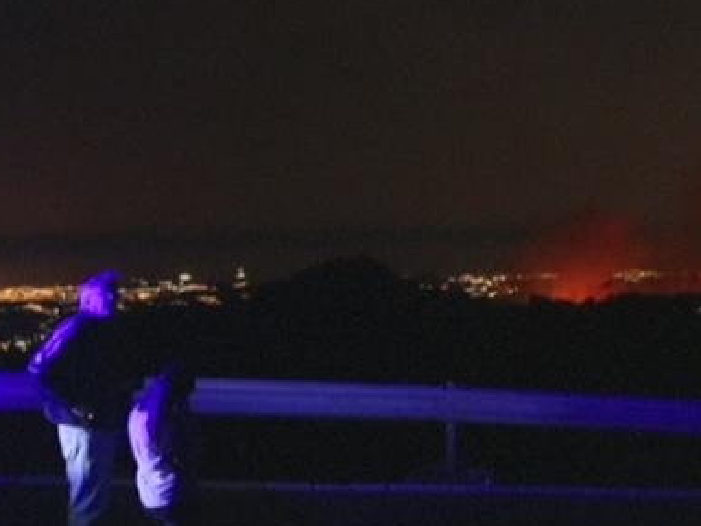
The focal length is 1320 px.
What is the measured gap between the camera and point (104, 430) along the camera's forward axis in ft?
22.7

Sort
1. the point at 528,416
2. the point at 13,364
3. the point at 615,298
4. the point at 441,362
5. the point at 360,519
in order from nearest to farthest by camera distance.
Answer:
the point at 360,519 < the point at 528,416 < the point at 13,364 < the point at 441,362 < the point at 615,298

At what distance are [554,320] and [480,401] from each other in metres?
23.0

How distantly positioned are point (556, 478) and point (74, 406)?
26.8 ft

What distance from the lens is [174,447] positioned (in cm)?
685

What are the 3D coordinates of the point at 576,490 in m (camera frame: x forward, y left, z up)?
(10.34, -1.79, -1.80)

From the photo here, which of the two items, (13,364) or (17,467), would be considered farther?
(13,364)

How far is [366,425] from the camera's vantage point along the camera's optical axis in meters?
18.6

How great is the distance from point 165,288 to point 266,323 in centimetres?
1436

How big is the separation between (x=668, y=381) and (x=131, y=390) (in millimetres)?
21298

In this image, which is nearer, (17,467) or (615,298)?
(17,467)

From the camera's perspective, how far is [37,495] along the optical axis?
9543mm

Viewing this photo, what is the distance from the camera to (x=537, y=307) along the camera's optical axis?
3595 centimetres

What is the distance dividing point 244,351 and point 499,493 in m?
19.1

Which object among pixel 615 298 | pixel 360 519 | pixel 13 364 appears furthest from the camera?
pixel 615 298

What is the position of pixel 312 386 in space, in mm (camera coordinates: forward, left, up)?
(11324, 306, -1045)

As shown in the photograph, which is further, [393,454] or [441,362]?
[441,362]

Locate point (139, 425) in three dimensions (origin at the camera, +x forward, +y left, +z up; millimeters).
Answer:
(6836, 1047, -814)

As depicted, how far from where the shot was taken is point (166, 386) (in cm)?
680

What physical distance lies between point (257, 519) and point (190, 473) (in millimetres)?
2175

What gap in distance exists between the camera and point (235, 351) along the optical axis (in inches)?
1138

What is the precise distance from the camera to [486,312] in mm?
35128

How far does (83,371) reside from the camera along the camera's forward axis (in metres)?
6.82
